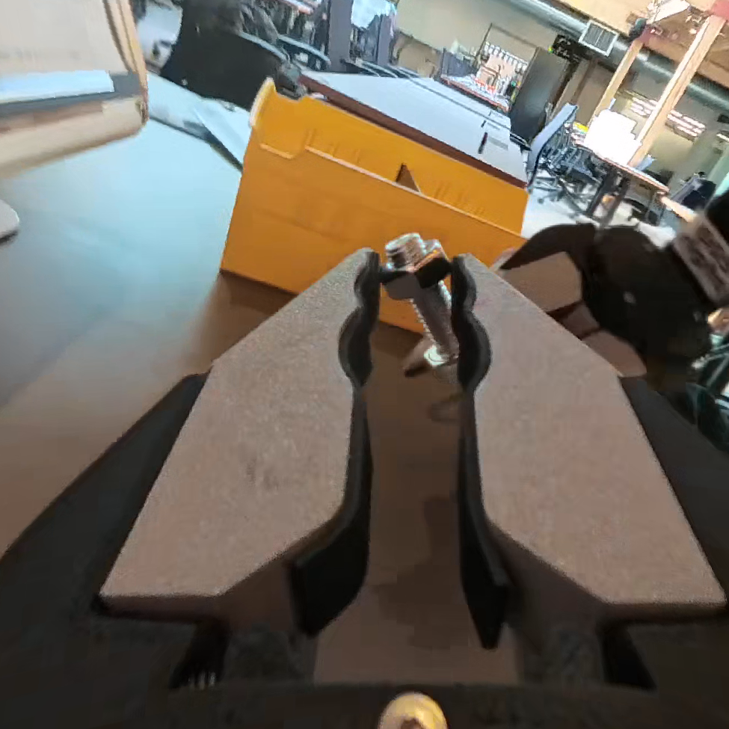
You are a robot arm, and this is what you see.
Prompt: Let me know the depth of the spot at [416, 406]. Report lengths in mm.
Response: 371 millimeters.

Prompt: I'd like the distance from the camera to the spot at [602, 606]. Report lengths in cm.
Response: 6.3 centimeters.

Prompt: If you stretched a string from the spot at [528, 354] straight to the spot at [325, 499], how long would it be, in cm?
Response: 4.1 centimeters.

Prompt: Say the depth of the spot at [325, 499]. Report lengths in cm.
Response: 7.8 centimeters.

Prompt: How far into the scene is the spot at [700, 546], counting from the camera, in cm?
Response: 6.8 centimeters.

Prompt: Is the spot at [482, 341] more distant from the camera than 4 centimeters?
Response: Yes.

